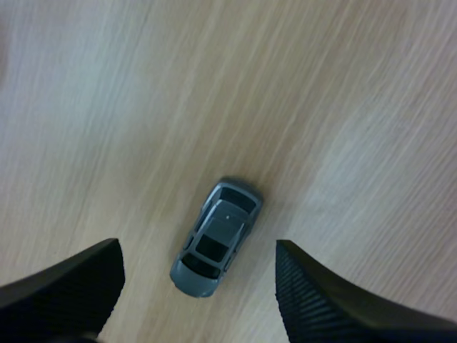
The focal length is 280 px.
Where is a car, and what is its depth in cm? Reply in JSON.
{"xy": [230, 209], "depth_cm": 12.9}
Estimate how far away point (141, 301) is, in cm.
16.7
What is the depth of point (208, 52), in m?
0.127
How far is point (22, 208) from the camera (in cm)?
15.4
